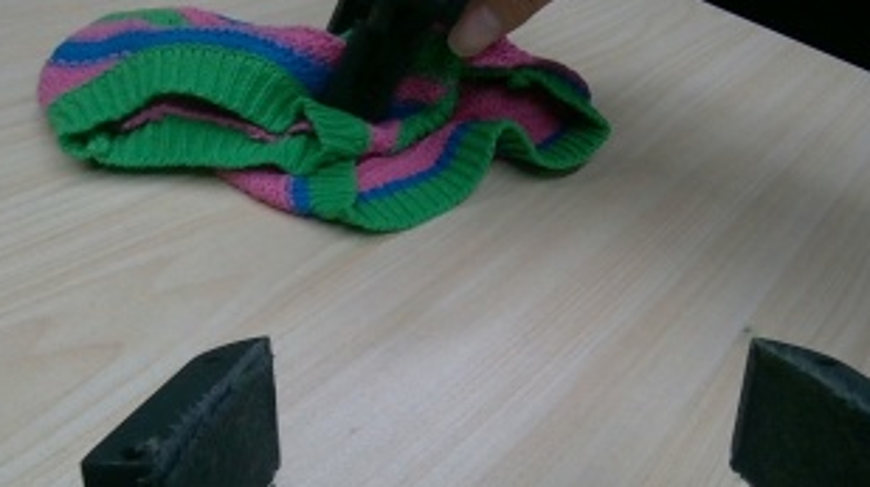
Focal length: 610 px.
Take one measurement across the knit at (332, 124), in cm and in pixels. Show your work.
Real span ≈ 22.2 cm
Edge pixels: (41, 95), (596, 151)
Span in pixels = √((596 - 41)² + (151 - 95)²) = 558 px
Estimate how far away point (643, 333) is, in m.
0.210
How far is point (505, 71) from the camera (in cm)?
26.9
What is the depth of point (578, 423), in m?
0.182
